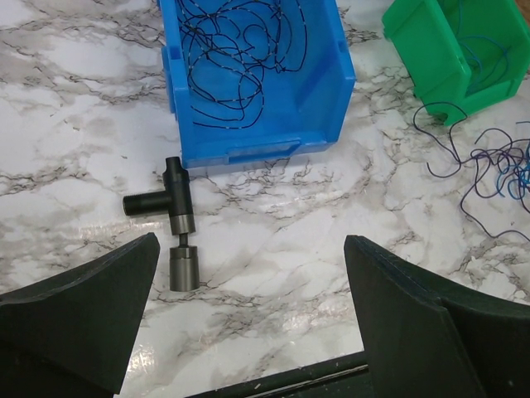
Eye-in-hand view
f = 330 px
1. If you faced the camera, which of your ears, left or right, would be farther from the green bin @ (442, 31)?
Right.
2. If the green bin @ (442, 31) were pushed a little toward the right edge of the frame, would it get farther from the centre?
Yes.
